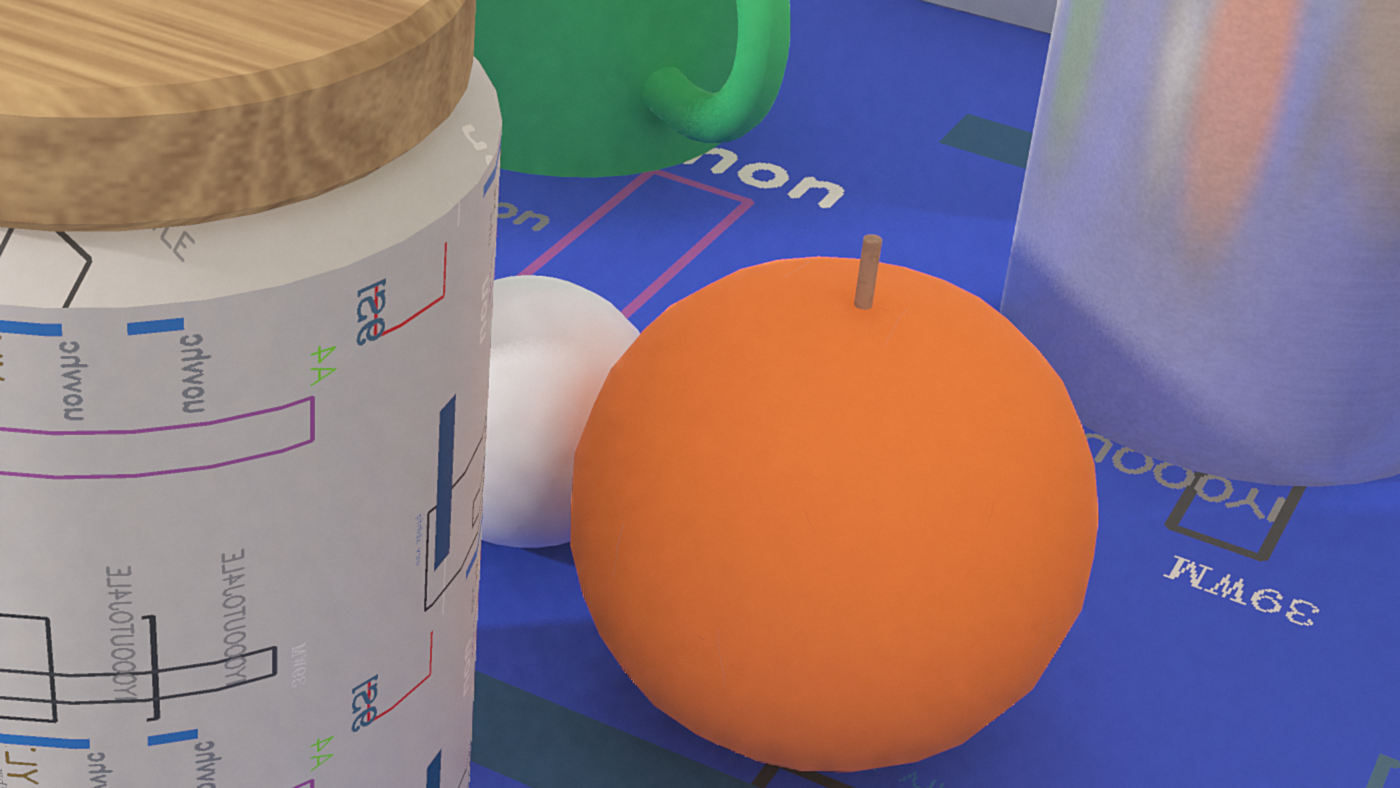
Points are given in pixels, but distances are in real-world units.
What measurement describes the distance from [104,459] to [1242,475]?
0.783 ft

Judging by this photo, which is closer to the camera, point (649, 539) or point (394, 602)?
point (394, 602)

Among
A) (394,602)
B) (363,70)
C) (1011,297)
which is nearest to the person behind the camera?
(363,70)

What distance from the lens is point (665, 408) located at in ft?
1.02

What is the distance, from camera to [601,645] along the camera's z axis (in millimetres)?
360

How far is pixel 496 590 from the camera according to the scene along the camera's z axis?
0.37 m

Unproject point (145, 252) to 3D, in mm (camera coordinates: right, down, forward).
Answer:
(-52, -13, 222)

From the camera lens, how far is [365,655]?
260mm

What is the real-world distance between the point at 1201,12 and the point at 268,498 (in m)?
0.20

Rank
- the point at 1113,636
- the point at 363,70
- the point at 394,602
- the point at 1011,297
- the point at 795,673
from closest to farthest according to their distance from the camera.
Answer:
the point at 363,70, the point at 394,602, the point at 795,673, the point at 1113,636, the point at 1011,297

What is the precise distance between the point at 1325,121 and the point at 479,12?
6.83 inches

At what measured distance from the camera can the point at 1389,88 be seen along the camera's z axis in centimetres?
37.1

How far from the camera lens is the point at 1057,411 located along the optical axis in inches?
12.57

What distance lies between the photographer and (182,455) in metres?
0.23

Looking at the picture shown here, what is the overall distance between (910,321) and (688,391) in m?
0.03

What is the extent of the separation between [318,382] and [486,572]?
0.460 feet

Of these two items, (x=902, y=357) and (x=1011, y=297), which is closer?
(x=902, y=357)

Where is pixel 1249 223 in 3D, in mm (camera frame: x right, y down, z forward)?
(90, -28, 388)

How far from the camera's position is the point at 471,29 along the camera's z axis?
24.8 cm

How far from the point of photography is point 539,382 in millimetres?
352

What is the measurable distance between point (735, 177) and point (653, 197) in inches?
0.80

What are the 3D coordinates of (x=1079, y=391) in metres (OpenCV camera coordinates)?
(0.068, 0.000, 0.422)
